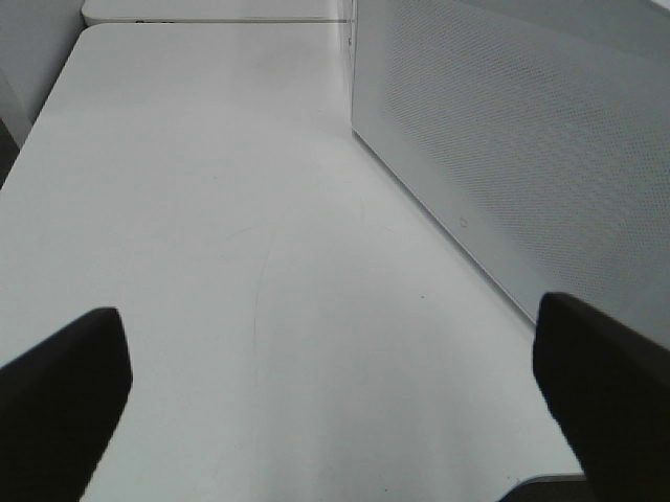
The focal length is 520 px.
Prompt: What is the distance between the spot at 305,321 and the spot at 472,328, measured point to point?
Options: 9.3 inches | 5.1 inches
Response: 5.1 inches

Prompt: In this image, is the spot at 574,108 over 30 inches away from the camera?
Options: Yes | No
Response: No

Prompt: Roughly how far is the spot at 330,345 from the spot at 213,479 in the actual scene?
Options: 4.7 inches | 3.2 inches
Response: 4.7 inches

Prompt: Between the spot at 305,321 and the spot at 497,38, what's closest to the camera?
Options: the spot at 497,38 | the spot at 305,321
Response: the spot at 497,38

Prompt: How far away does the spot at 213,479 sit from the point where this was shot?
Options: 13.1 inches | 3.8 inches | 7.0 inches | 2.0 inches
Response: 13.1 inches

